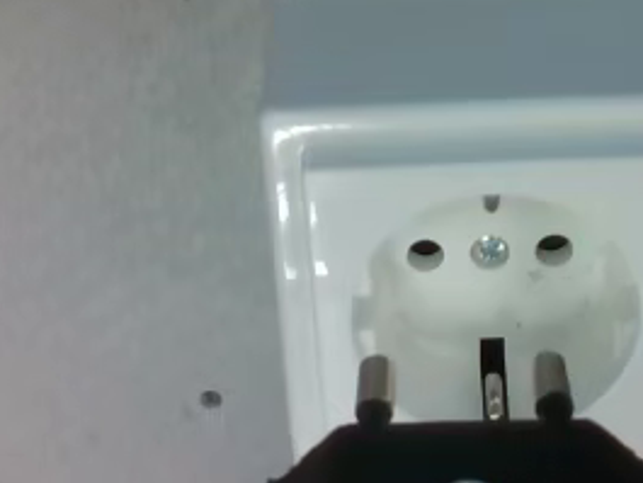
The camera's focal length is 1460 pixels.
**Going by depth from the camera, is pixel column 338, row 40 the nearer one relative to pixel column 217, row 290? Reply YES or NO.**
YES.

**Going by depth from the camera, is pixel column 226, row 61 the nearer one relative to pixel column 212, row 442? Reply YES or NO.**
YES.

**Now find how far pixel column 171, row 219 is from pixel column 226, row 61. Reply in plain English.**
Straight line: 3.2 cm.

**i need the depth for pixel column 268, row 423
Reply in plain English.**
Pixel column 268, row 423 sits about 27.5 cm away.

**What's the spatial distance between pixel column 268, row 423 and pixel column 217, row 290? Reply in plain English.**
Estimated: 3.0 cm.

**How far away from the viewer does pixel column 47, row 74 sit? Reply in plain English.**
About 24.2 cm from the camera.

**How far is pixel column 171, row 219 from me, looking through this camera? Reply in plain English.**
About 25.4 cm.

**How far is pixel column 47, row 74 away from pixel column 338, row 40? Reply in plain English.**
roughly 5.6 cm

